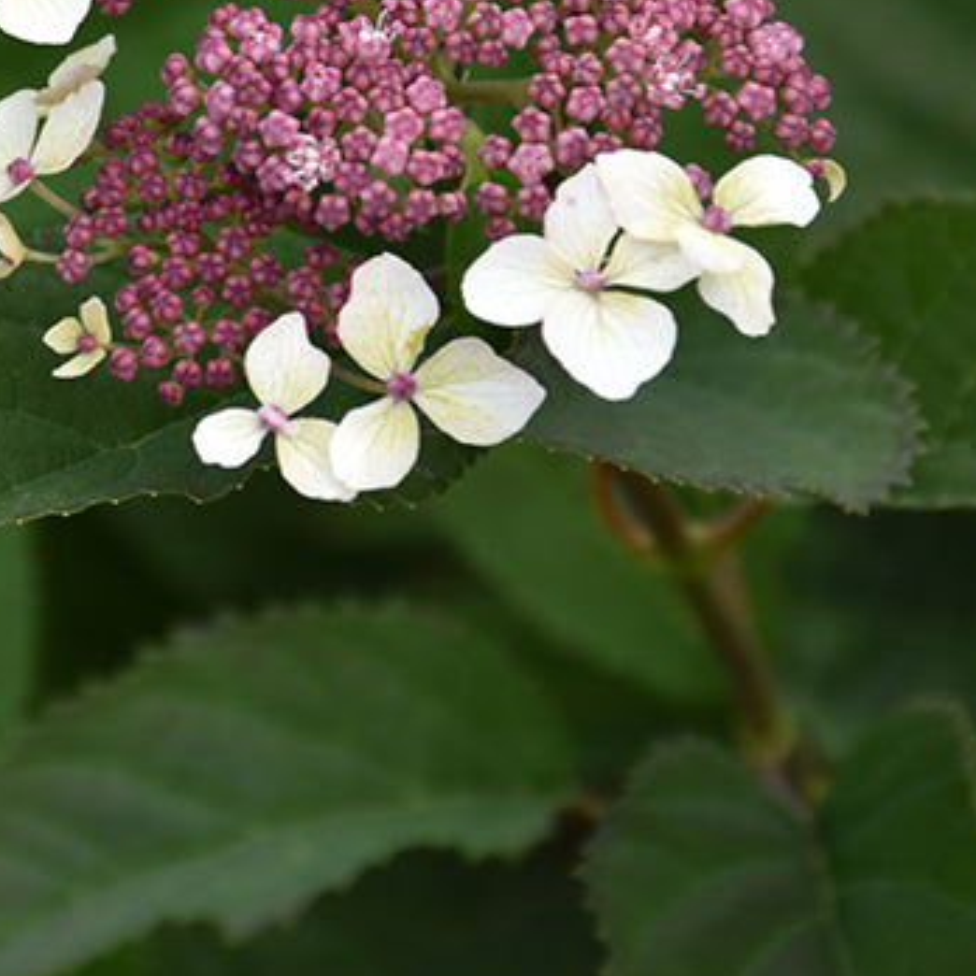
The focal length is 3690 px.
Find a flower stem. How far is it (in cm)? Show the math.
Location: (713, 610)
Edge pixels: (624, 466), (814, 797)
Size in pixels = sqrt((814 - 624)**2 + (797 - 466)**2) = 382 px
Real size ~ 4.8 cm
Depth = focal length * real size / size in pixels = 3690 * 4.8 / 382 = 46.4 cm
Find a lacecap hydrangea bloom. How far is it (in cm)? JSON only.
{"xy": [408, 37], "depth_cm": 37.8}
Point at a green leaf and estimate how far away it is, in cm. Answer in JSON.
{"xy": [206, 806], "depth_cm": 45.2}
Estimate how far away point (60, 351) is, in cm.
37.4
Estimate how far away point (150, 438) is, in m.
0.377
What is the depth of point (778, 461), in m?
0.375
